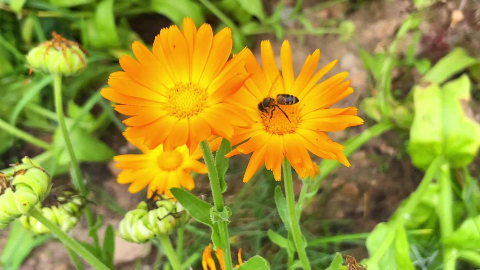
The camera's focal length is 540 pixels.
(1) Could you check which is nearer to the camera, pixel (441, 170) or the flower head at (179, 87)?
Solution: the flower head at (179, 87)
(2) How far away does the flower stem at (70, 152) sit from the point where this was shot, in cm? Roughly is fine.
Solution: 23 cm
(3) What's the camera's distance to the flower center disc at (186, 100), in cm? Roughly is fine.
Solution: 19 cm
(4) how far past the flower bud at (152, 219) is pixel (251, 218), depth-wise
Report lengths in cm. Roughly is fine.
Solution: 9 cm
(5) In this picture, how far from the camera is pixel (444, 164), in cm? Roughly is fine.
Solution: 30 cm
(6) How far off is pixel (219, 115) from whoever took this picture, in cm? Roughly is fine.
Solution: 17 cm
